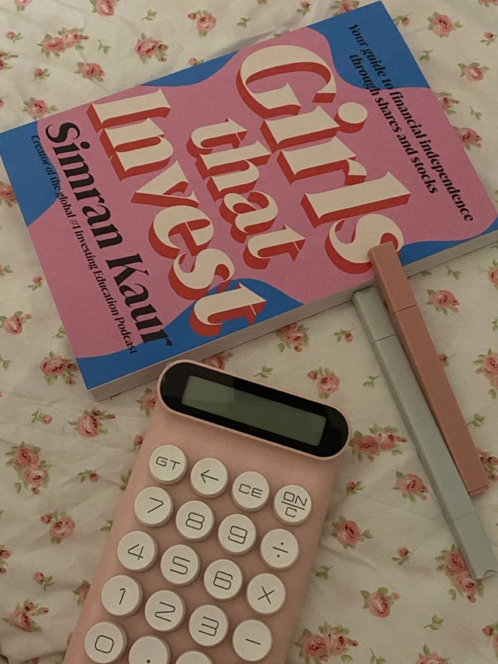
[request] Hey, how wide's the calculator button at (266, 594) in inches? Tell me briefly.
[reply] About 0.7 inches, judging by the image.
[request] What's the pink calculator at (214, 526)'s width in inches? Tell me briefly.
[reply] I'd put it at 3.5 inches.
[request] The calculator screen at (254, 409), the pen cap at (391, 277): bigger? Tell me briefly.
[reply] The calculator screen is the bigger object.
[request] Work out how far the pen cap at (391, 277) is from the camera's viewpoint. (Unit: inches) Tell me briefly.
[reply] It's 19.3 inches away.
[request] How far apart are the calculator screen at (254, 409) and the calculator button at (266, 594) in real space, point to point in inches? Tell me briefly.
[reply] roughly 3.2 inches
